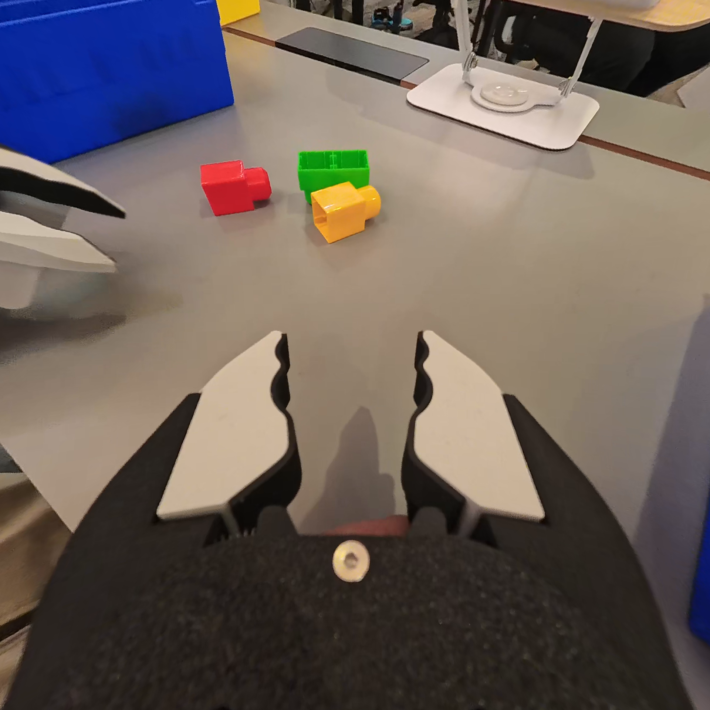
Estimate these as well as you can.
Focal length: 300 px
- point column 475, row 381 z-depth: 95 mm
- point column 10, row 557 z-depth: 190 mm
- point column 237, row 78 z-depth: 439 mm
